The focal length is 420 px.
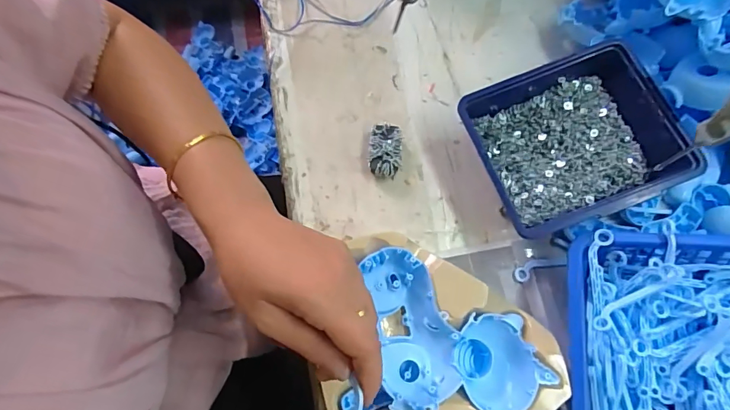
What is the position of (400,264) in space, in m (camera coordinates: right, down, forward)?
(0.029, 0.049, 0.350)

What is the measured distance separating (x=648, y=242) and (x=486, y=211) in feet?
0.435

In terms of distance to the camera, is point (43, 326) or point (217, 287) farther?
point (217, 287)

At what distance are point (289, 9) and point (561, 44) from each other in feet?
1.035

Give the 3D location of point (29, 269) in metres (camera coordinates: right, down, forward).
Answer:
(-0.155, 0.030, 0.196)

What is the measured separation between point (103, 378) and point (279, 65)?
34.4 cm

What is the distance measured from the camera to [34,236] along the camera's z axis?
0.659 feet

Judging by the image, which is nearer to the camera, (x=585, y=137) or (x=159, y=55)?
(x=159, y=55)

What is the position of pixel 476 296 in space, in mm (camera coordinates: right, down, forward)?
(88, 72, 334)

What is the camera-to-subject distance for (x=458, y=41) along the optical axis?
18.70 inches

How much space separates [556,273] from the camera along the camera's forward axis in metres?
0.396

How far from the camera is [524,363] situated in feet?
1.070

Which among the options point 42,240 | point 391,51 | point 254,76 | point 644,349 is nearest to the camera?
point 42,240

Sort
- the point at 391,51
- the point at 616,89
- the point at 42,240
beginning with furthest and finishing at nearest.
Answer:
the point at 391,51, the point at 616,89, the point at 42,240

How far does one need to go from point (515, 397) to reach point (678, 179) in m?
0.222

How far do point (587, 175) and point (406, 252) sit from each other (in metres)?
0.189

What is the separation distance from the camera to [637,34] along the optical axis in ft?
1.425

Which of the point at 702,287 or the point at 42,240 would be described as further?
the point at 702,287

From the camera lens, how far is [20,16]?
0.828 ft

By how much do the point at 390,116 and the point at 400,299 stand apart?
0.638 feet

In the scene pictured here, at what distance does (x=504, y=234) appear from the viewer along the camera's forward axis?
40.4 cm

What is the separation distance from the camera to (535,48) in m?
0.480

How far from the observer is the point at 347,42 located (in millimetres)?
470
